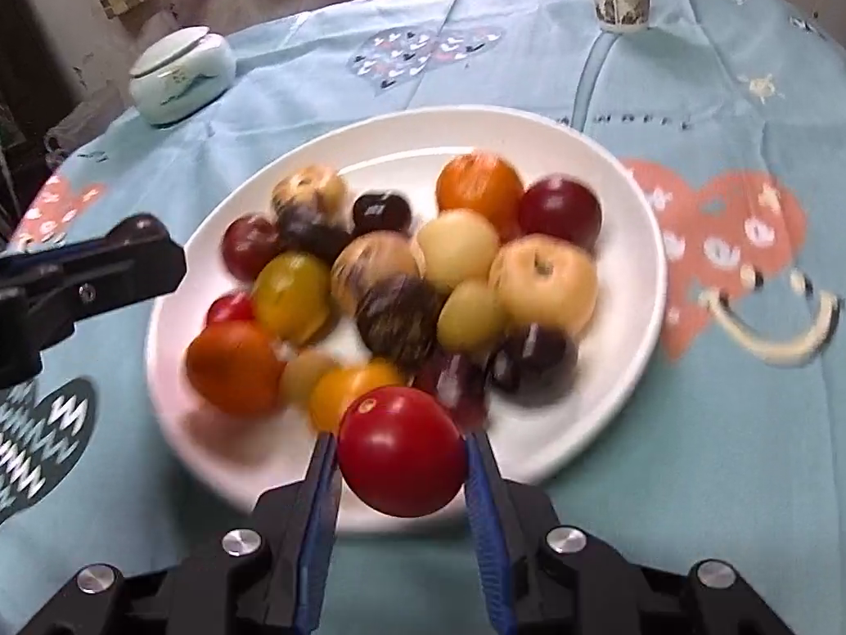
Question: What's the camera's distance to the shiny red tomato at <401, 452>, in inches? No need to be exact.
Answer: ~4 in

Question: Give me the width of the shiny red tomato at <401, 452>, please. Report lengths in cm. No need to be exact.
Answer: ~3 cm

